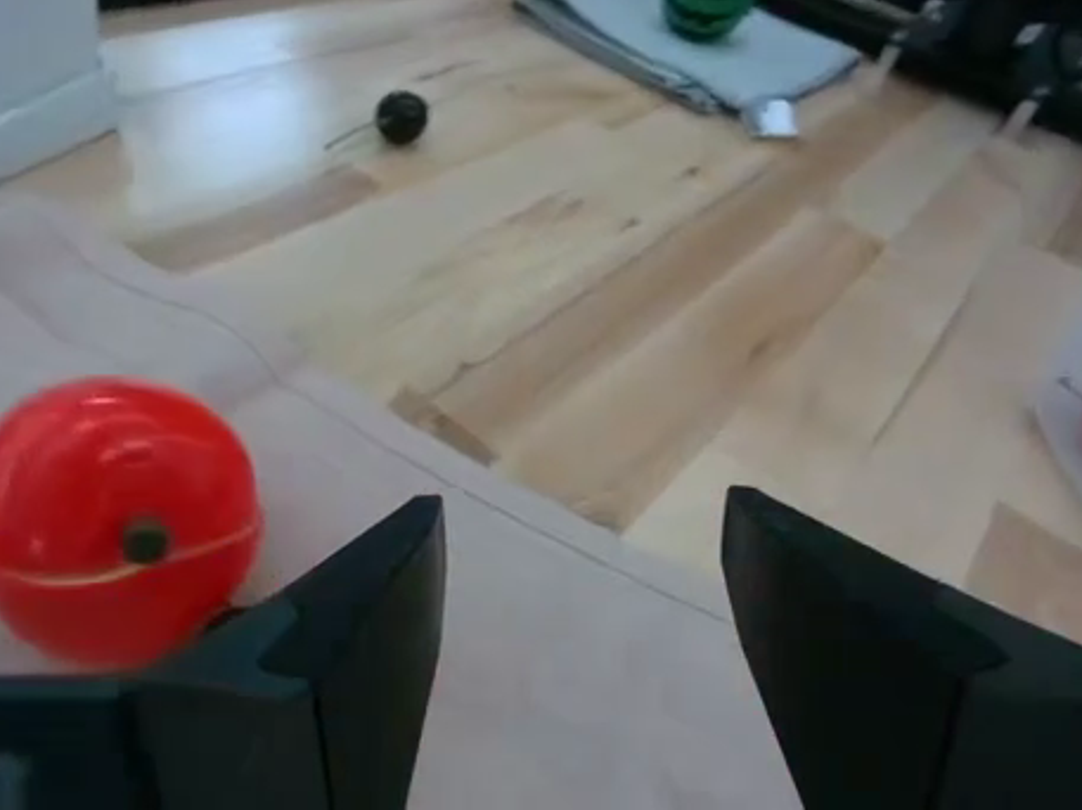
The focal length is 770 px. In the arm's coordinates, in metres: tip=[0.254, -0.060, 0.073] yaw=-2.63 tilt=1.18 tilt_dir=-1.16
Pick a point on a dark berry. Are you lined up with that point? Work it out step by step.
Dark berry: pixel (401, 119)
Where the gripper would land if lowered straight down: (465, 752)
Error right in the picture ≈ -0.046 m
Error up in the picture ≈ 0.282 m
Picture right, in the arm's axes = (cos(yaw), sin(yaw)) = (cos(-2.63), sin(-2.63)) = (-0.872, -0.490)
Picture up, in the arm's axes = (-sin(yaw), cos(yaw)) = (0.490, -0.872)
Move = error right · picture right + error up · picture up = -0.046 · (-0.872, -0.490) + 0.282 · (0.490, -0.872) = (0.178, -0.223) m
New position = tip + move = (0.254, -0.060) + (0.178, -0.223) = (0.432, -0.283) m
Distance to move = √(0.178² + (-0.223)²) = 0.285 m
Lined up (within 0.02 m)? 0.285 ≥ 0.02, so no
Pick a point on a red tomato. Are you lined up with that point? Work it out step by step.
Red tomato: pixel (112, 522)
Where the gripper would land if lowered straight down: (465, 752)
Error right in the picture ≈ -0.077 m
Error up in the picture ≈ 0.020 m
Picture right, in the arm's axes = (cos(yaw), sin(yaw)) = (cos(-2.63), sin(-2.63)) = (-0.872, -0.490)
Picture up, in the arm's axes = (-sin(yaw), cos(yaw)) = (0.490, -0.872)
Move = error right · picture right + error up · picture up = -0.077 · (-0.872, -0.490) + 0.020 · (0.490, -0.872) = (0.077, 0.020) m
New position = tip + move = (0.254, -0.060) + (0.077, 0.020) = (0.331, -0.040) m
Distance to move = √(0.077² + 0.020²) = 0.080 m
Lined up (within 0.02 m)? 0.080 ≥ 0.02, so no
